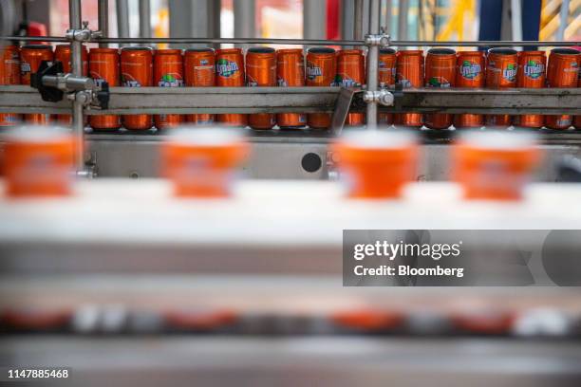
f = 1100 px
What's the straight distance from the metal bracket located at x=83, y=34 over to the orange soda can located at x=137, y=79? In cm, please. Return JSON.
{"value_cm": 12.3}
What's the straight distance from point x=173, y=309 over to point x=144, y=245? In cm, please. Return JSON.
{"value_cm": 7.7}
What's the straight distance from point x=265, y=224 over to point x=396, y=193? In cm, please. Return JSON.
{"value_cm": 14.1}
